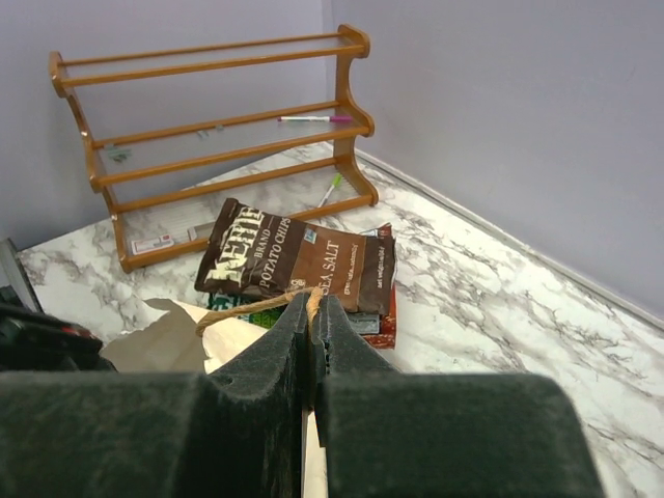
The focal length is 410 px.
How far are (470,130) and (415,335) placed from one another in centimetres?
41.5

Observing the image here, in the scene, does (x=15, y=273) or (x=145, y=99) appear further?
(x=145, y=99)

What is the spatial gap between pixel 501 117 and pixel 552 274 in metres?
0.29

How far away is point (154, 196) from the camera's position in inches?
33.53

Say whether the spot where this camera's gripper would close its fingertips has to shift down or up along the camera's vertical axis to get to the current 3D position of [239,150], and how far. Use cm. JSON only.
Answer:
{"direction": "up", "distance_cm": 18.6}

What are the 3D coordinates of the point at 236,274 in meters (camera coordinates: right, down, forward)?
(-0.131, 0.031, 0.546)

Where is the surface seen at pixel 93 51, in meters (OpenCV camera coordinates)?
(-0.399, -0.332, 0.671)

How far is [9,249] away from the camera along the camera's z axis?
0.72m

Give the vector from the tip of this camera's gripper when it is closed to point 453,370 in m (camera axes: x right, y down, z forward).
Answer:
(0.174, 0.148, 0.416)

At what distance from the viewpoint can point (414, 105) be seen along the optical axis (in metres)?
0.84

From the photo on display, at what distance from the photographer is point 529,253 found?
75.5 centimetres

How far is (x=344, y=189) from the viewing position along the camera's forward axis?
878 millimetres

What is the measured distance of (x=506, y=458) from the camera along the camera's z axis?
30 mm

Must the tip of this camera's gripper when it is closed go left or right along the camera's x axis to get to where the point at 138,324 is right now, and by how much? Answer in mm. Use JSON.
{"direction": "left", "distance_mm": 287}

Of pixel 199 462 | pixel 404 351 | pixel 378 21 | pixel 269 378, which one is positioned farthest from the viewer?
pixel 378 21

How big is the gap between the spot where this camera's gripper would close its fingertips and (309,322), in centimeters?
3.7

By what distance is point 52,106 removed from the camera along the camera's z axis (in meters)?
0.67

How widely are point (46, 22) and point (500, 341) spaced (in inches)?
33.00

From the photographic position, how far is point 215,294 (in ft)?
1.94

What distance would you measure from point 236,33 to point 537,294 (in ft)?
2.46

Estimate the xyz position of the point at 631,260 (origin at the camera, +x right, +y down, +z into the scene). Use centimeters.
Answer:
(47.9, 1.6, 65.0)

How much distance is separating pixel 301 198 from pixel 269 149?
0.18 m

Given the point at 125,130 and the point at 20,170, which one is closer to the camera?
the point at 20,170

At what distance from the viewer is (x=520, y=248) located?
0.77 metres

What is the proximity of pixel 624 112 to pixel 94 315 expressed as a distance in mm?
834

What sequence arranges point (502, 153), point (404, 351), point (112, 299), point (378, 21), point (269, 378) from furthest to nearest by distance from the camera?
point (378, 21)
point (502, 153)
point (112, 299)
point (404, 351)
point (269, 378)

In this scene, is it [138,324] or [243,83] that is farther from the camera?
[243,83]
